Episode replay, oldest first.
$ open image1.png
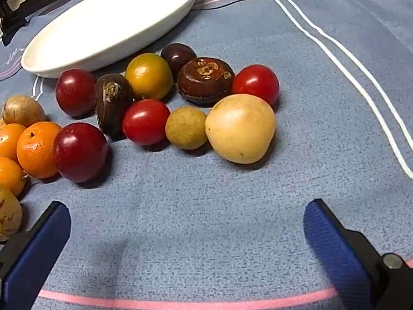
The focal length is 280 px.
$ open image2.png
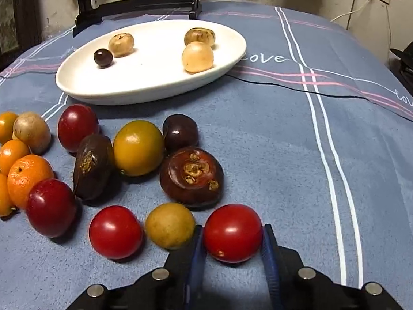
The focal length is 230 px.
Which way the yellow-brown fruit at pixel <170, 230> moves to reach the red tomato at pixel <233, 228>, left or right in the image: right.
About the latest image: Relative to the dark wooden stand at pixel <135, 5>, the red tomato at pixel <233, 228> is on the right in the image.
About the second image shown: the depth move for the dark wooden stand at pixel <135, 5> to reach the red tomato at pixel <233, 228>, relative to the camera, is closer
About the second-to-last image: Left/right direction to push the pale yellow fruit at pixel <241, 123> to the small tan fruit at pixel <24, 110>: left.
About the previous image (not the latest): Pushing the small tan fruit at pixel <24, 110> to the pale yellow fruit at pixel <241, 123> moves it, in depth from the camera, closer
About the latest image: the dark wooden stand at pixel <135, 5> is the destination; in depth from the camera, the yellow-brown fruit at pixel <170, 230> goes farther
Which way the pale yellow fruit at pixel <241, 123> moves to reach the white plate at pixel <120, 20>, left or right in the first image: left.
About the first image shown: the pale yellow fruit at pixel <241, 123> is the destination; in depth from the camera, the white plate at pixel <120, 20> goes closer
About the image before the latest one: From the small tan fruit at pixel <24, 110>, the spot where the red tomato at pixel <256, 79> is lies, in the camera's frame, 19 centimetres right, 2 centimetres up and 5 centimetres back.
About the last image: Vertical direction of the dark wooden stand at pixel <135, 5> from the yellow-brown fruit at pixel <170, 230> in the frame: up
